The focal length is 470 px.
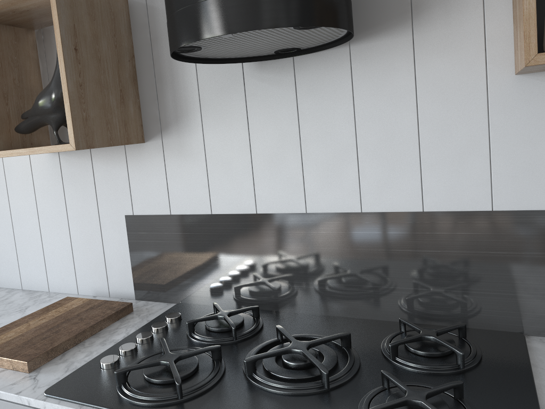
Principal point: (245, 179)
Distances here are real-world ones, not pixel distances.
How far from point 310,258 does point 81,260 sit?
0.88 metres

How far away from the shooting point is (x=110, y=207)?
1.62m

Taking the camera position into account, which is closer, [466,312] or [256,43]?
[256,43]

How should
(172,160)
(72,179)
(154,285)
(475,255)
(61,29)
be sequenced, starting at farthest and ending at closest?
(72,179), (154,285), (172,160), (61,29), (475,255)

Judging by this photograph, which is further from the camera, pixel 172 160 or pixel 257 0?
pixel 172 160

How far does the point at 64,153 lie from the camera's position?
1682 millimetres

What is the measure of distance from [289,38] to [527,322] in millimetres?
863

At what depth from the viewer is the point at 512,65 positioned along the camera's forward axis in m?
1.05

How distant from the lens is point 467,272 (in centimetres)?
114

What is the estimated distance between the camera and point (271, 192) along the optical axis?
135 cm

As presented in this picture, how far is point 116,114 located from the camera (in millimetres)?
1406

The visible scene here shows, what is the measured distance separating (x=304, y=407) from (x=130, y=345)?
0.52 metres

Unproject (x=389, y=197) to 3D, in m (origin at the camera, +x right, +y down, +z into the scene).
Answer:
(0.37, 0.05, 1.20)

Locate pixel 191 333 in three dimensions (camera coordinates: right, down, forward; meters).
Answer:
(-0.14, 0.42, 1.27)

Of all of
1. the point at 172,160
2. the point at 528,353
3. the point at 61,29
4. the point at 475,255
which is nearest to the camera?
the point at 528,353

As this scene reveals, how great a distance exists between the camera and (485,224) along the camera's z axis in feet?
3.64

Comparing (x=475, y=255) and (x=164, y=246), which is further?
(x=164, y=246)

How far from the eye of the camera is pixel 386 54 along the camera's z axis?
3.80 feet

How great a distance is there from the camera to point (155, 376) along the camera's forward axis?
1036mm

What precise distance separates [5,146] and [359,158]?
3.71ft

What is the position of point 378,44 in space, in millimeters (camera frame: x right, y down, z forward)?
(328, -333, 1164)

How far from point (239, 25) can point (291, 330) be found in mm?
792

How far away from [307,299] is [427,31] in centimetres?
77
